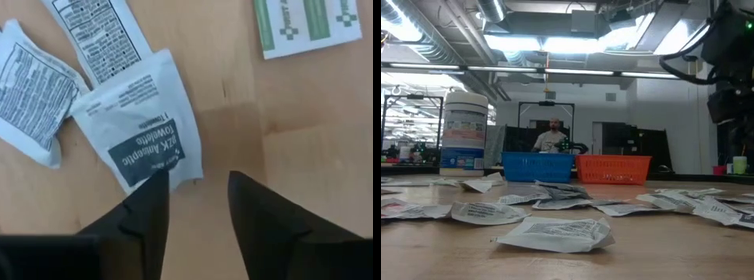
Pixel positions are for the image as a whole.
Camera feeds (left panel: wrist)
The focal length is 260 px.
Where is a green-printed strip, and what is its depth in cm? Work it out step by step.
Position in the image: (307, 23)
Opposite edges: (259, 30), (357, 12)
Size in pixels = √((357 − 259)² + (30 − 12)²) = 100 px
Physical size ≈ 3.5 cm
Depth = focal length × physical size ÷ size in pixels = 260 × 3.5 ÷ 100 = 9.1 cm
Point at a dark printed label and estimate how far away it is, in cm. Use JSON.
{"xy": [146, 153], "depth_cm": 11.2}
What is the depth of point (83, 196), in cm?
12.0
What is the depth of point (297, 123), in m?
0.102
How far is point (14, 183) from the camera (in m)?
0.124
